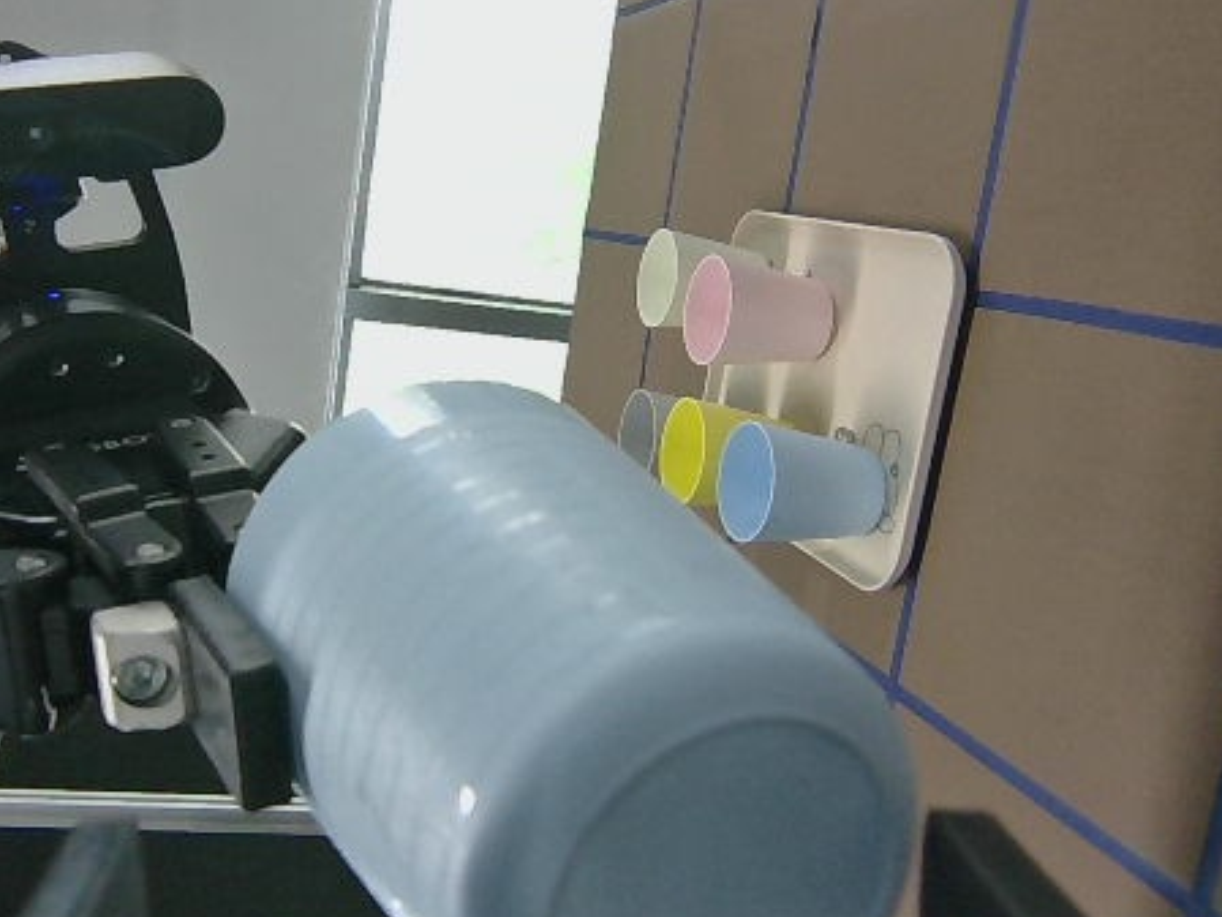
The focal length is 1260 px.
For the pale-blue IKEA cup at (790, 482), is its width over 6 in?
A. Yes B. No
B
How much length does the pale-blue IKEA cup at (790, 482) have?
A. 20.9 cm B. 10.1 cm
B
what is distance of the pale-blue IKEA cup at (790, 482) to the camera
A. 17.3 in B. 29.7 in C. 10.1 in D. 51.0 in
B
